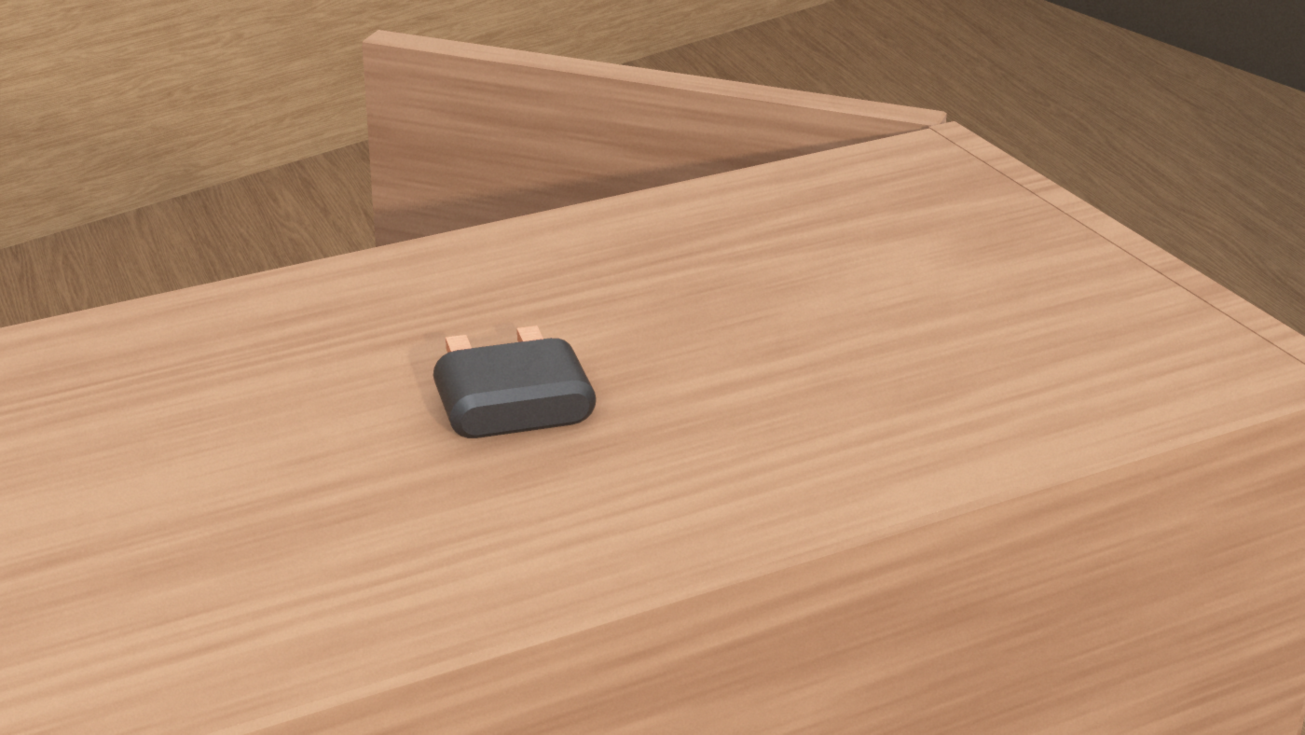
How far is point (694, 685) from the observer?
1.798ft

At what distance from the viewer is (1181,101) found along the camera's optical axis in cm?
420.6

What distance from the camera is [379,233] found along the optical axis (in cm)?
91.5

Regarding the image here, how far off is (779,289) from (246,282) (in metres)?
0.174

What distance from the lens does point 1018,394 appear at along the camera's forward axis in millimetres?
623

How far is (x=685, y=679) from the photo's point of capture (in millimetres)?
546

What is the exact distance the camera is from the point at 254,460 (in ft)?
1.930

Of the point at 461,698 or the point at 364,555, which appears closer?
the point at 461,698

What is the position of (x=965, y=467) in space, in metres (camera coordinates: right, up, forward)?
(0.088, -0.028, 0.587)

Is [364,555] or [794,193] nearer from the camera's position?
[364,555]

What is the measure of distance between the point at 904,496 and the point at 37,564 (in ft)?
0.759

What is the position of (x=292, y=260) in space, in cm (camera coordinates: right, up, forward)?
(-61.4, 18.2, 356.9)

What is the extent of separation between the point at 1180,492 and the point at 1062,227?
0.143m

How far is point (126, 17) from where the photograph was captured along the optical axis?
3.582m

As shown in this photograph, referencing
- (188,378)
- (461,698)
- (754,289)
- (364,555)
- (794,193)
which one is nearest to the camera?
(461,698)

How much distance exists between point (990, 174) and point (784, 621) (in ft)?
0.859

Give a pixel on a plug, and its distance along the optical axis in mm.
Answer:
(513,385), 596 mm

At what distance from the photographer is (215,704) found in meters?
0.495
